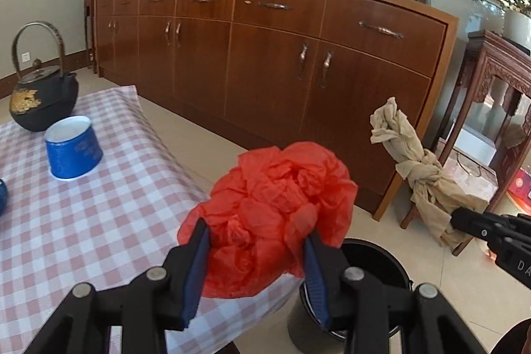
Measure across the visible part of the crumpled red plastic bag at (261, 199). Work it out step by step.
Actual size ≈ 6.5 cm
Opposite edges: (241, 154), (295, 276)
Apparent size = sqrt((295 - 241)^2 + (276 - 154)^2) = 133 px
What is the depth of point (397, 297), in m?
0.066
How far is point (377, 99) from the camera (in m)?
0.728
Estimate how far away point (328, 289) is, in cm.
7.1
